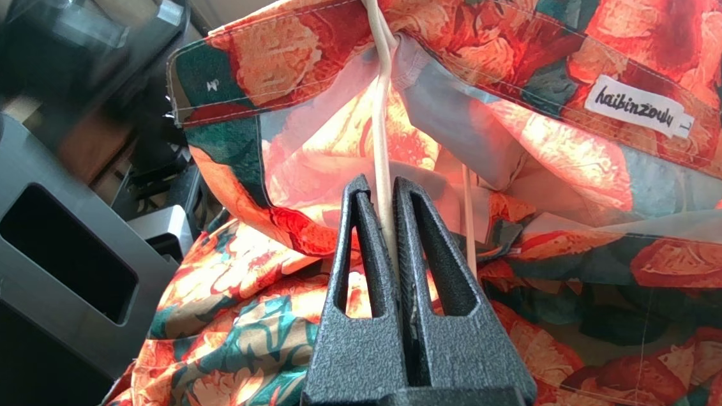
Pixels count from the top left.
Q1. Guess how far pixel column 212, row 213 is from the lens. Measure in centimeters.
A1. Somewhere near 61.6 centimeters.

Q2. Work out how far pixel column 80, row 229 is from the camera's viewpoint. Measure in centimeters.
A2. Depth: 37.5 centimeters.

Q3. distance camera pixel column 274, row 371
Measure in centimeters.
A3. 28.9 centimeters or so.

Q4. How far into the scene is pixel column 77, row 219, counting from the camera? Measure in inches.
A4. About 14.6 inches.

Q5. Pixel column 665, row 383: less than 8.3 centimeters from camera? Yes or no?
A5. No.

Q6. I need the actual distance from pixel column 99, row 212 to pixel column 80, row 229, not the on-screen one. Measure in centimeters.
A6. My estimate is 2.8 centimeters.

